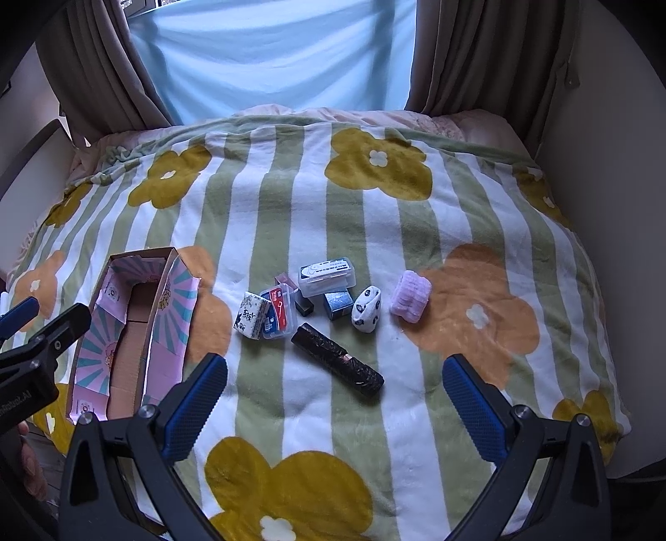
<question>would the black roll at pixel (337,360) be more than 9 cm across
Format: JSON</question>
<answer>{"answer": false}</answer>
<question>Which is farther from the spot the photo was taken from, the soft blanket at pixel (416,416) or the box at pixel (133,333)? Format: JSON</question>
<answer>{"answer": "box"}</answer>
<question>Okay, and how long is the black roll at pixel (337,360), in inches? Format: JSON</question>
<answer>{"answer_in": 6}</answer>
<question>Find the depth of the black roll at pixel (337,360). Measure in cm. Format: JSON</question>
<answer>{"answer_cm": 35}</answer>
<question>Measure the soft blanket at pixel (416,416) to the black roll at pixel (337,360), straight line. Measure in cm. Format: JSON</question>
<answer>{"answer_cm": 14}</answer>
